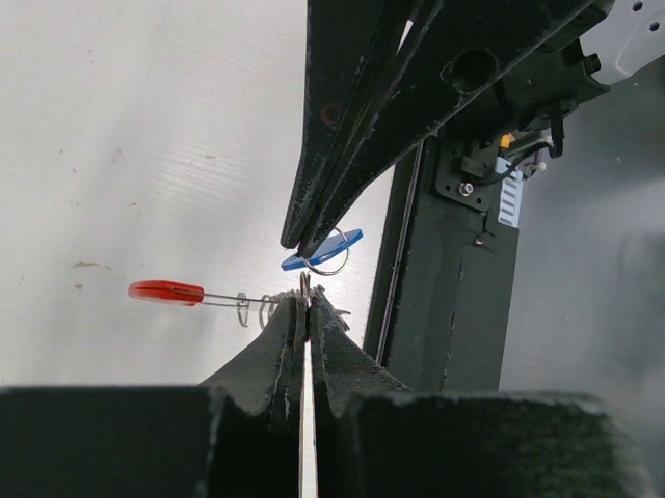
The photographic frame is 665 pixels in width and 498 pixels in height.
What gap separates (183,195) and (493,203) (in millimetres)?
316

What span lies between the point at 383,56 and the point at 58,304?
30.9 centimetres

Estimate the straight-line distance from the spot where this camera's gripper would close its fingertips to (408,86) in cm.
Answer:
8.1

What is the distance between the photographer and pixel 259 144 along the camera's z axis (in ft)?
1.272

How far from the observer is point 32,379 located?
0.297m

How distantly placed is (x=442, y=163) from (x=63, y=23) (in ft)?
1.152

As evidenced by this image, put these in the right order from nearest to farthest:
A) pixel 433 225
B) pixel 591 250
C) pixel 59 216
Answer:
pixel 59 216, pixel 433 225, pixel 591 250

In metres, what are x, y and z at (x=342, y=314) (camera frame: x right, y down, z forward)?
(0.008, 0.058, 0.396)

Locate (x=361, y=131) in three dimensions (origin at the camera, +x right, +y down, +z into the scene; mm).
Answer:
(6, -27, 103)

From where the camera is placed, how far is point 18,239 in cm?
30.5

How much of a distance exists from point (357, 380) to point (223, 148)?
0.327 metres

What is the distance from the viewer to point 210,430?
3.2 cm

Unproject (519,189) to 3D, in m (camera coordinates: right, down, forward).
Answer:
(0.205, -0.066, 0.505)

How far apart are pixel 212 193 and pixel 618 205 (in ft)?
1.634

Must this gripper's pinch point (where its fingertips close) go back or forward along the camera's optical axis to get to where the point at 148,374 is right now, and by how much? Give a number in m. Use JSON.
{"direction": "forward", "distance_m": 0.177}

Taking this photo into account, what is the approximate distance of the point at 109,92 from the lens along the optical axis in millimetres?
343

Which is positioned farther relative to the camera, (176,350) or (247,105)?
(247,105)

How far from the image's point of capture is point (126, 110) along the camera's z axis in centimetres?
34.7

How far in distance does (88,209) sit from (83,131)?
0.060 m

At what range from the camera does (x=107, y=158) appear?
0.336m

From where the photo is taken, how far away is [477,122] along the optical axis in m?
0.456

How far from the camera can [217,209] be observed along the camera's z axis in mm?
365

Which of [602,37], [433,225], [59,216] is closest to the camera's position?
[59,216]

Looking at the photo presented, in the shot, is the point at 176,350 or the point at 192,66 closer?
the point at 176,350

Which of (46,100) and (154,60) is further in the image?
(154,60)

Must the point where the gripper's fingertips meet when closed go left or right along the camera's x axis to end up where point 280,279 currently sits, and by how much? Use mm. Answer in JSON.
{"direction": "left", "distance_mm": 36}

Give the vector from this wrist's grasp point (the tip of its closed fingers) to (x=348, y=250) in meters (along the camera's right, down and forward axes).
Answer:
(0.022, -0.018, 0.248)
